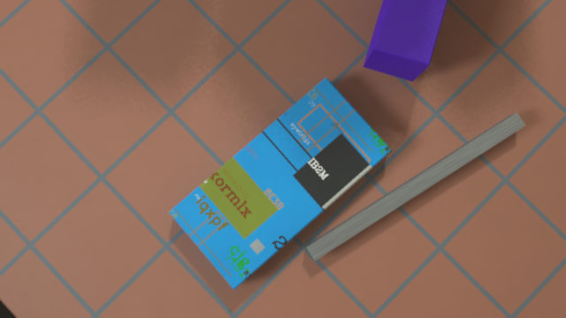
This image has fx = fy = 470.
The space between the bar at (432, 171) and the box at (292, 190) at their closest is 0.009 meters.
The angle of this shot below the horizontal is 84°.
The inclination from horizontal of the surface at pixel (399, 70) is 90°.
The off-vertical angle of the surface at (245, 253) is 90°.
